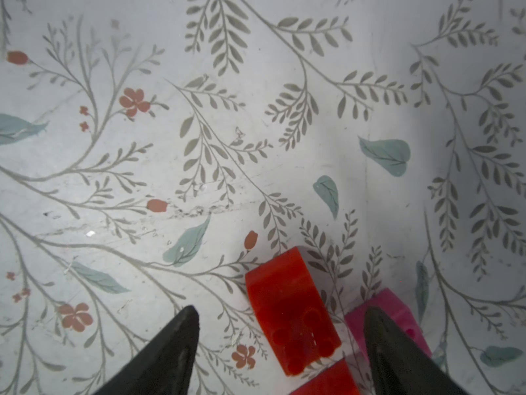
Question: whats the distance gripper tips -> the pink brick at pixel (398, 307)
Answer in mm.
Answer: 64 mm

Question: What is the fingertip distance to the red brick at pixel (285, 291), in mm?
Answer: 14 mm

